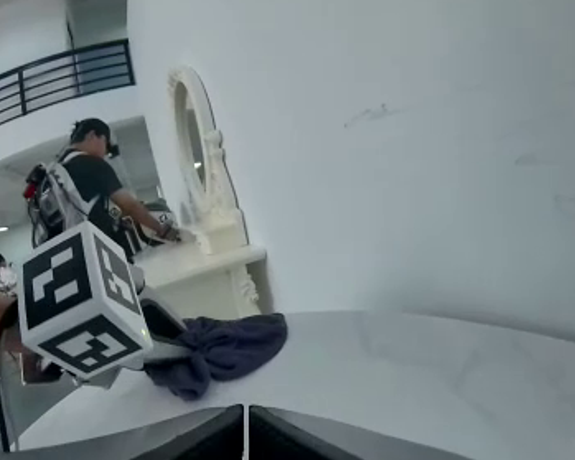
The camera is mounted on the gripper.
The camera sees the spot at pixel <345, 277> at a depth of 51.3 cm.
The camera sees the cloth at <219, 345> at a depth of 25.9 cm.
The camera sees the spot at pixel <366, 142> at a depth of 40.4 cm.
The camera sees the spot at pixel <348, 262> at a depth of 49.8 cm.
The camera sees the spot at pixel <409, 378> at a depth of 20.1 cm.
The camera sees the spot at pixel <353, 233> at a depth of 47.3 cm.
